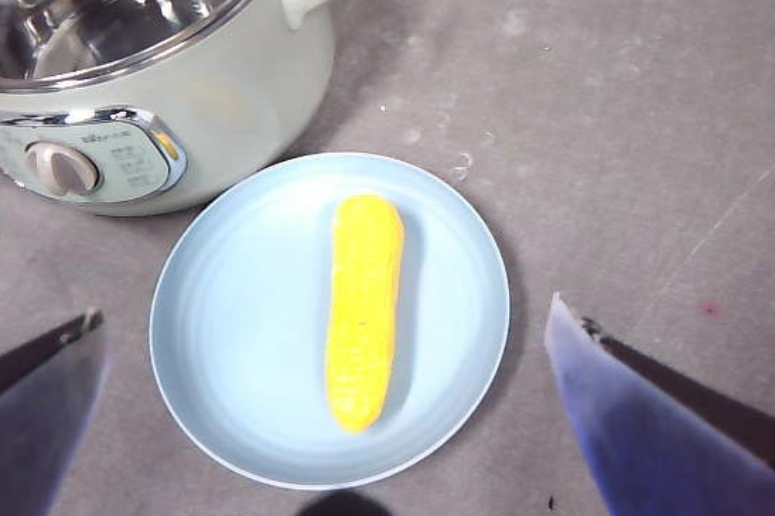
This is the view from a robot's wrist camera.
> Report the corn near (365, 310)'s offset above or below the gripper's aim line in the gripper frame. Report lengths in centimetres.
down by 9.7cm
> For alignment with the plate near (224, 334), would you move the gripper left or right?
left
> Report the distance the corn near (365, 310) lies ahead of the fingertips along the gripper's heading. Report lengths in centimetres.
17.0cm
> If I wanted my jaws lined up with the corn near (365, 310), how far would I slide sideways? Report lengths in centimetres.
right by 1.7cm
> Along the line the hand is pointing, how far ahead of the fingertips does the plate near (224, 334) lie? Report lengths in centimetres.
20.2cm
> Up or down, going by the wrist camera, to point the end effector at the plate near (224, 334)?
down
